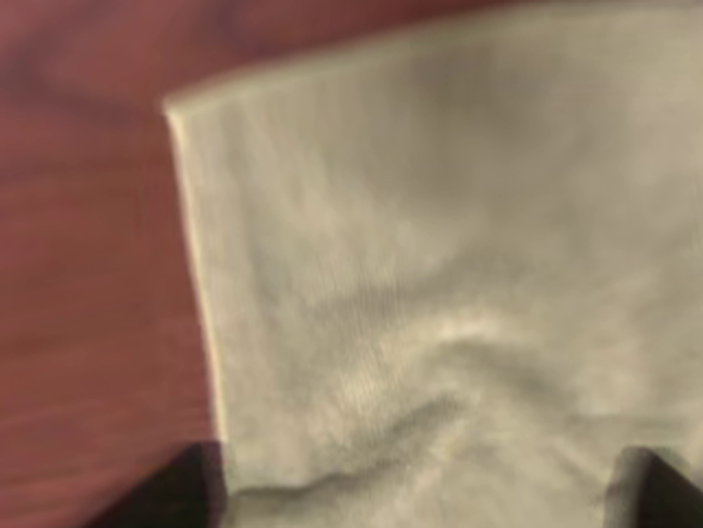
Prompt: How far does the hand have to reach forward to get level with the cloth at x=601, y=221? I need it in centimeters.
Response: The cloth at x=601, y=221 is 16.2 cm ahead.

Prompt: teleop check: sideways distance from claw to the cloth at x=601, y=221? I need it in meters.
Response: Looks like 0.068 m to the right.

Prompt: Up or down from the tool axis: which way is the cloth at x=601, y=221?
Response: You'd move down.

